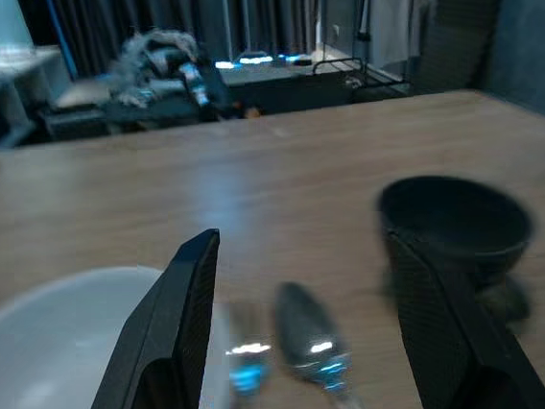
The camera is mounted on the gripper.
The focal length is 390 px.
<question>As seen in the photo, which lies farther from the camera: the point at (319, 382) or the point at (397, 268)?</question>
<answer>point at (319, 382)</answer>
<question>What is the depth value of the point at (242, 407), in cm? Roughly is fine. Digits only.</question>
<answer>21</answer>
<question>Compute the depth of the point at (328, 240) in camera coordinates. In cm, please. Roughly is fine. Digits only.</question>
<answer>33</answer>
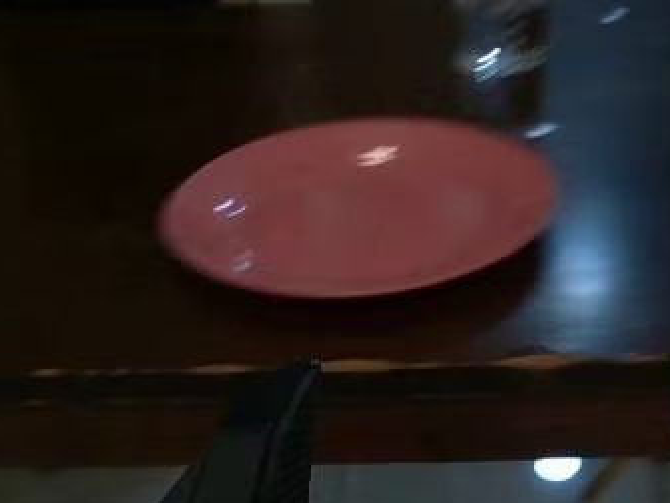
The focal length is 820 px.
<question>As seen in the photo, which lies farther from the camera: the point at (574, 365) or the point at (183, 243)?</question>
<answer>point at (183, 243)</answer>
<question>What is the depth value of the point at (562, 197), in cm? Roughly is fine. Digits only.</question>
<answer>42</answer>
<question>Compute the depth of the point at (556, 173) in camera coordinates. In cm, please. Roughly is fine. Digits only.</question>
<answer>45</answer>
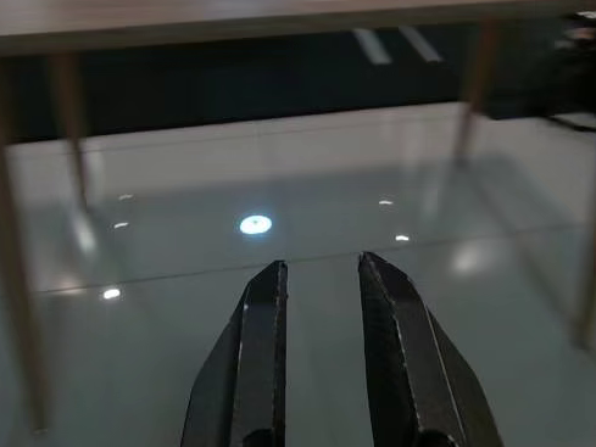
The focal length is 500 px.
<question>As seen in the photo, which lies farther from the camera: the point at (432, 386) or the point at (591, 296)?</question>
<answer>point at (591, 296)</answer>
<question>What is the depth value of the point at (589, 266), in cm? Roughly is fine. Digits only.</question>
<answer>96</answer>
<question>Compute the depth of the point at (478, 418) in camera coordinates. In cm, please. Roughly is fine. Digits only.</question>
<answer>7</answer>
